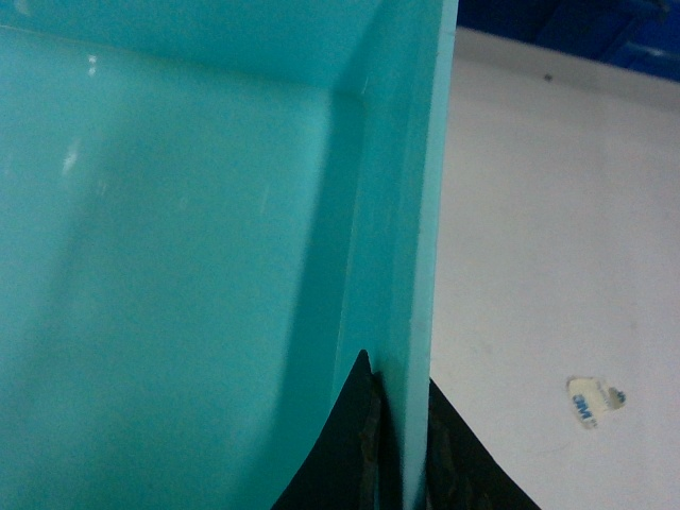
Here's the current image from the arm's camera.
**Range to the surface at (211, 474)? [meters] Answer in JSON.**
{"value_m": 0.155}

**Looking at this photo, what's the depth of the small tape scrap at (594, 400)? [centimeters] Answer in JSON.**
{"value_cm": 23.9}

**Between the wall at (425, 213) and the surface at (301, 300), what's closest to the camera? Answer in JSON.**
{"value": "wall at (425, 213)"}

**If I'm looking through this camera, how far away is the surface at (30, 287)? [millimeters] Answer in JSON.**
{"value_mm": 168}

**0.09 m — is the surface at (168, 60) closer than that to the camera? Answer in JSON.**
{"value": false}

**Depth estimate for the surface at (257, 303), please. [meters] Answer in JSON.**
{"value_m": 0.174}

